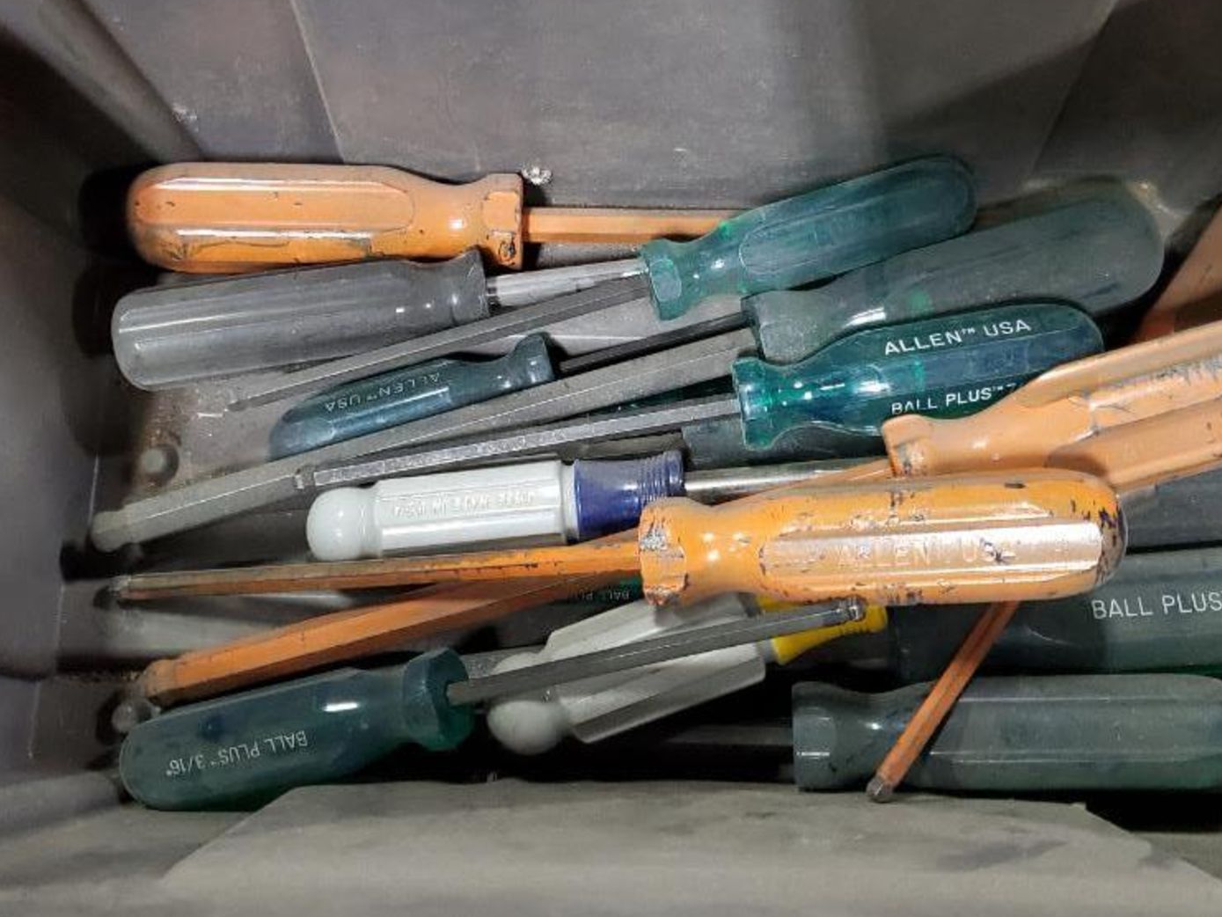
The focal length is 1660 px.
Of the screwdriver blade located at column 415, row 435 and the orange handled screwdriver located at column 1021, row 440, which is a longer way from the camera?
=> The screwdriver blade.
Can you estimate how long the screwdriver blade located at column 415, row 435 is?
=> 177mm.
